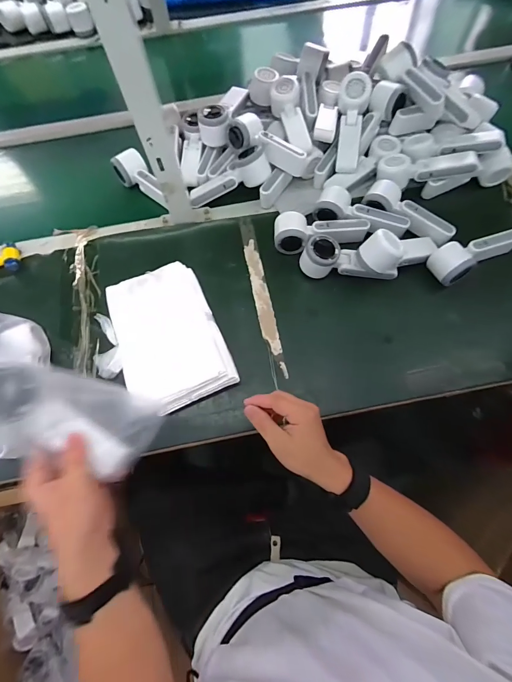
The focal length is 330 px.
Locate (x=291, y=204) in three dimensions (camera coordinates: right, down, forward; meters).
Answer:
(0.071, -0.273, 0.660)

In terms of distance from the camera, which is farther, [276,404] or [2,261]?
[2,261]

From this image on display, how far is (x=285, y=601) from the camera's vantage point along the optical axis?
43.7cm

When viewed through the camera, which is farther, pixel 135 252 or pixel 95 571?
pixel 135 252

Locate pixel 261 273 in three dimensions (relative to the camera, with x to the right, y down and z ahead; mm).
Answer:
(10, -122, 599)

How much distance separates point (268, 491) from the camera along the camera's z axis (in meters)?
0.929

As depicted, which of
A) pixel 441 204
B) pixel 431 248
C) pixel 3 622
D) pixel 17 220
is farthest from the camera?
pixel 17 220

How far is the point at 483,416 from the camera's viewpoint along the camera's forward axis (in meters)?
1.115

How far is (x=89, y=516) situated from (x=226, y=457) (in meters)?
0.686

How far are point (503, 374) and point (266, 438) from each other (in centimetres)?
39.9

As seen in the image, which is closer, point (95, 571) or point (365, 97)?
point (95, 571)

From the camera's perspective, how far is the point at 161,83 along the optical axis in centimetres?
95.8

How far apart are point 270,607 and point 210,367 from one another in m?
0.331

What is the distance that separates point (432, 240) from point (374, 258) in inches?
5.49

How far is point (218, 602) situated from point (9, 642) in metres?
0.731

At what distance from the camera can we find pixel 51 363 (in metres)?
0.545

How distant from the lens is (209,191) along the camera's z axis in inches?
25.14

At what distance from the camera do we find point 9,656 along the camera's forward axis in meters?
0.837

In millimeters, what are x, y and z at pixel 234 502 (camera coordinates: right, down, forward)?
(-63, 473, 968)

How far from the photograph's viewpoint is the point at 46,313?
591mm

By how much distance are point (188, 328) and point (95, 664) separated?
406 millimetres

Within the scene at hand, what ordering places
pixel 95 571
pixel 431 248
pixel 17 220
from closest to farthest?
pixel 95 571
pixel 431 248
pixel 17 220

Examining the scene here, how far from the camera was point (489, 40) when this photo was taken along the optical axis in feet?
3.260
